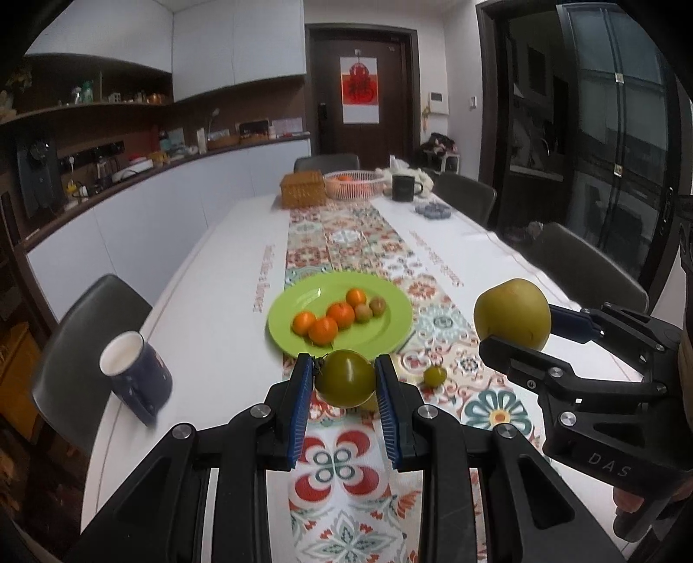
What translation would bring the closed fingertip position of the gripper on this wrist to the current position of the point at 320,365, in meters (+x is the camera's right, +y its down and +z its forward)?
(-0.010, -0.003, -0.014)

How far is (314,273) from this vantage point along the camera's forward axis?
537 mm

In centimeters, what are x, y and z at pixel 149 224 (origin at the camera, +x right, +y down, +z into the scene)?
(-99.9, -36.1, 107.4)

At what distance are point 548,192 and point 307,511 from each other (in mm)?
2771

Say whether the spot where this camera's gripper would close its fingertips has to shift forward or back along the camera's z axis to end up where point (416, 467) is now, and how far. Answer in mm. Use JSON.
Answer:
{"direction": "back", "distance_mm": 65}

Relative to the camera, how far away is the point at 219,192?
1.782 meters

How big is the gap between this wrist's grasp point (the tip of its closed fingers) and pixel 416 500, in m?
0.188

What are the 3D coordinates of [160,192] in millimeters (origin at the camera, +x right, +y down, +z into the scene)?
(-1034, -578, 1169)

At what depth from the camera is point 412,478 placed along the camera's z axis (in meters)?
0.213

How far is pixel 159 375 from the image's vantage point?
0.895ft

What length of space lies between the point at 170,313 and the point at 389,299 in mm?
416

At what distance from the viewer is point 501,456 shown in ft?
0.177

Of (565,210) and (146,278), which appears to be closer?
(146,278)

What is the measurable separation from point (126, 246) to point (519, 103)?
10.989ft

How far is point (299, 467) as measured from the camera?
0.229m

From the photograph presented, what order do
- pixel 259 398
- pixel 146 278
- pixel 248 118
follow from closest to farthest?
1. pixel 259 398
2. pixel 146 278
3. pixel 248 118

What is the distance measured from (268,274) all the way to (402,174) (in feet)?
2.521

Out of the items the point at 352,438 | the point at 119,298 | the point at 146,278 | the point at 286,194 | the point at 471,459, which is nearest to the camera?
the point at 471,459

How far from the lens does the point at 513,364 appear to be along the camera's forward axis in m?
0.105

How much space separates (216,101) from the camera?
155.7 cm

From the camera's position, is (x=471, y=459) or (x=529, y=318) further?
(x=529, y=318)

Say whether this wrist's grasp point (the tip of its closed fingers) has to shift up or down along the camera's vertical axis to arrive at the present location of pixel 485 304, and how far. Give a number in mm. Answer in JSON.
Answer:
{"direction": "up", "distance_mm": 29}

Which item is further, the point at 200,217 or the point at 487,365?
the point at 200,217

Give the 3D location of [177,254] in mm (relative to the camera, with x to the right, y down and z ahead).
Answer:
(-1004, -240, 1376)

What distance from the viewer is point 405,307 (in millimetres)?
406

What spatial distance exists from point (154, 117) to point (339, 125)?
1652 mm

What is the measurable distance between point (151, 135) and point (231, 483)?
2501 mm
